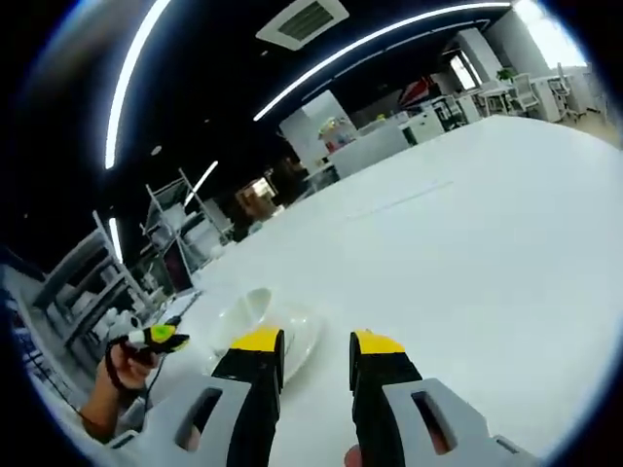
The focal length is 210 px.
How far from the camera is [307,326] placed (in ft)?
0.79

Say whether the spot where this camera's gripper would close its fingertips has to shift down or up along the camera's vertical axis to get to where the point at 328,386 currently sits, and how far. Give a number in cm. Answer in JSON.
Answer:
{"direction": "down", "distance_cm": 8.2}

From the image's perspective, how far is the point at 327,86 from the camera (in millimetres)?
4119

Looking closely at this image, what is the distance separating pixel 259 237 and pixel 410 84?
5.06 meters

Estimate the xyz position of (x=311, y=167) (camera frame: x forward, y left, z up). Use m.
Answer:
(5.432, 0.120, 1.846)

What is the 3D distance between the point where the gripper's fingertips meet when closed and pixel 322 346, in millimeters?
98

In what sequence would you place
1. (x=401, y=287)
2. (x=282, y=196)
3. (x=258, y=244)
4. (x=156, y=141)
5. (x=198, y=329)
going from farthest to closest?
(x=282, y=196) → (x=156, y=141) → (x=258, y=244) → (x=198, y=329) → (x=401, y=287)

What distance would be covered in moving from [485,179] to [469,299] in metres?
0.26

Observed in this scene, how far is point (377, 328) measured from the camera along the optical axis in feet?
0.60

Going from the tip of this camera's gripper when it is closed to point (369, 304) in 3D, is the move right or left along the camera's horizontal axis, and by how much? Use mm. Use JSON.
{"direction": "right", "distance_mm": 49}

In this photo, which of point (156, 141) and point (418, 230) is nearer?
point (418, 230)

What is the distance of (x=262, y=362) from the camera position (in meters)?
0.07

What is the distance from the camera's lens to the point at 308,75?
2.90 m

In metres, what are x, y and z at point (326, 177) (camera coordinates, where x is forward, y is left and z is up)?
(4.186, -0.214, 1.205)

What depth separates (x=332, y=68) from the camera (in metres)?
3.34

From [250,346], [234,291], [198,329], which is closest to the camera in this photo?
[250,346]

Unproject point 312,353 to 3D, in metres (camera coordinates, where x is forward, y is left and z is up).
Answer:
(0.198, 0.004, -0.129)

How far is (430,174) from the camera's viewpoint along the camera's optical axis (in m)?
0.43

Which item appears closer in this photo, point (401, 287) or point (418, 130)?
point (401, 287)

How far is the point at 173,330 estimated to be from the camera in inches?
9.57

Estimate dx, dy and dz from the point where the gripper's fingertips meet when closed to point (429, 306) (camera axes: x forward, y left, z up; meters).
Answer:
(0.037, -0.096, -0.012)

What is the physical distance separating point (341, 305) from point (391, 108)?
5.22 meters

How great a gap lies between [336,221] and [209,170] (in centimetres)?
490.1

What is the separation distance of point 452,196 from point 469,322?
0.811 ft

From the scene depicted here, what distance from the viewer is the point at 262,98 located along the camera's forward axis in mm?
3116

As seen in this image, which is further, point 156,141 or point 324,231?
point 156,141

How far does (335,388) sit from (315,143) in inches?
216.41
